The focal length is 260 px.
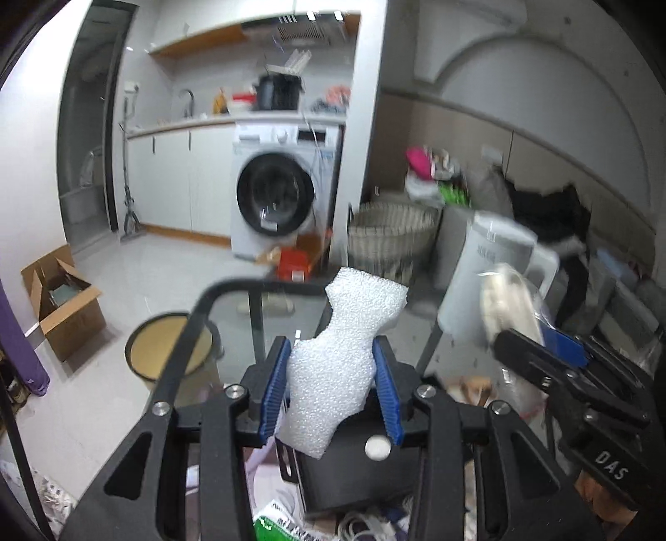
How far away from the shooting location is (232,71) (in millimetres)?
1466

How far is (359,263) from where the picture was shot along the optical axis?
118.3cm

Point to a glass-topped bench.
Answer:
(233, 316)

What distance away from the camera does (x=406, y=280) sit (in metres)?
1.242

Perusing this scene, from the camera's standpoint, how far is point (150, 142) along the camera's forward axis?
4.478 feet

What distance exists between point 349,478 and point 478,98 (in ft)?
6.964

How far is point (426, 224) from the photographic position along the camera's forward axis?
1.214 m

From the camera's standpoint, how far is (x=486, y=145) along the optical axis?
143.3 cm

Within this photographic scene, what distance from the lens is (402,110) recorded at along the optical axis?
1.456 m

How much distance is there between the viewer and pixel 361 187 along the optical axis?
1.267 metres

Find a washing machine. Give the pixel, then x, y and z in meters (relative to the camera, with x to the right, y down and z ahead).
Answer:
[279,196], at (-0.289, -0.449, 1.358)

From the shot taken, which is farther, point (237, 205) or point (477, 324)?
point (237, 205)

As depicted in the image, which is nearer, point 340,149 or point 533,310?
point 533,310

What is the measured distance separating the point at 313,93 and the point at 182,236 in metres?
1.443

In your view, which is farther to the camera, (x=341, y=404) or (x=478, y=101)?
(x=478, y=101)

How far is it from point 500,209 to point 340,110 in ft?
3.296

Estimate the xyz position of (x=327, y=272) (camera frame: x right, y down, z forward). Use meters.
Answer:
(-0.021, -0.024, 1.507)

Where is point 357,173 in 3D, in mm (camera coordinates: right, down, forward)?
(135, -530, 1232)

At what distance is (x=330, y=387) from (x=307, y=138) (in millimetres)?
1289
